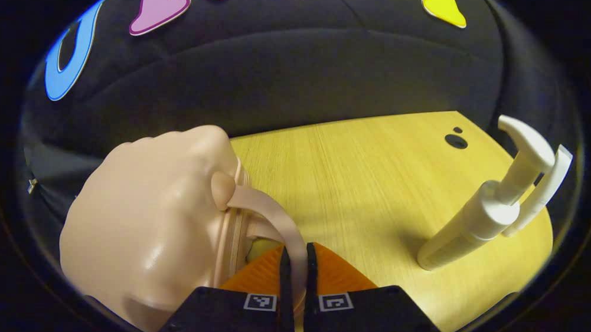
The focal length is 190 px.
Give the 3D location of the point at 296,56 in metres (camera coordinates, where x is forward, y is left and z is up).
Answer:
(0.248, 0.000, 0.192)

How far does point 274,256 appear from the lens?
116mm

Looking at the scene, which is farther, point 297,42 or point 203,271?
point 297,42

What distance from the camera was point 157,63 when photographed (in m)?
0.219

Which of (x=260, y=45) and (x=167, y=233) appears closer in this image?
(x=167, y=233)

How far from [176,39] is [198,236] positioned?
0.326 meters

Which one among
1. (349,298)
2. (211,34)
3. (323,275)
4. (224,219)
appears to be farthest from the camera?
(211,34)

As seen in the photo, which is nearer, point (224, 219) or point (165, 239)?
point (165, 239)

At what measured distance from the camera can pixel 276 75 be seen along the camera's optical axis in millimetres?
266

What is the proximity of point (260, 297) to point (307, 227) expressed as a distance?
155 mm

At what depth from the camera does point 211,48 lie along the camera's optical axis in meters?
0.223

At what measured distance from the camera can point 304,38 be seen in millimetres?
224

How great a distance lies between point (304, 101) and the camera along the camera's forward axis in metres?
0.307

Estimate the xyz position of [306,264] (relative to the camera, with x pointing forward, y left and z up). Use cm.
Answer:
(10.8, -0.7, -7.3)

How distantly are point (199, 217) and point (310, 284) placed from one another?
0.092 m

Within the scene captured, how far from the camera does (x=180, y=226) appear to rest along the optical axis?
0.346 ft

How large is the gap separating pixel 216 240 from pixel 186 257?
32mm

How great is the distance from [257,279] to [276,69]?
0.979 ft

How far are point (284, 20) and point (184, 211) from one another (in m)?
0.295

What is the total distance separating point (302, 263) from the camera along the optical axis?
0.108 m

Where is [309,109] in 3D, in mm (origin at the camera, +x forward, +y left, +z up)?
(319, -24, 114)

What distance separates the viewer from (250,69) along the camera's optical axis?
25.8cm

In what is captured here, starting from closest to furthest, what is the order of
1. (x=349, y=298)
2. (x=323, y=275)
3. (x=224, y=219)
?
(x=349, y=298)
(x=323, y=275)
(x=224, y=219)
